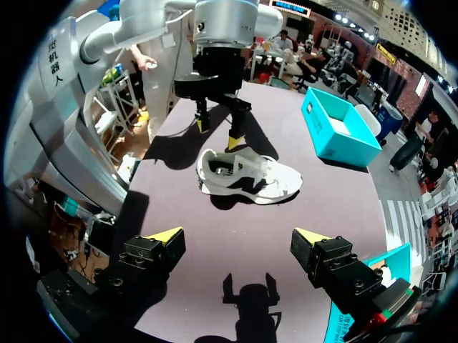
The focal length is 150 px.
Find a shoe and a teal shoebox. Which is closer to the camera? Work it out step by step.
Shoe: at (245, 173), depth ≈ 35.8 cm
Teal shoebox: at (342, 137), depth ≈ 42.7 cm
Comparison: 35.8 < 42.7
Answer: shoe
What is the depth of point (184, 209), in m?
0.380
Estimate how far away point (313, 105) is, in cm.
56.8
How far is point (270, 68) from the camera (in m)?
2.275
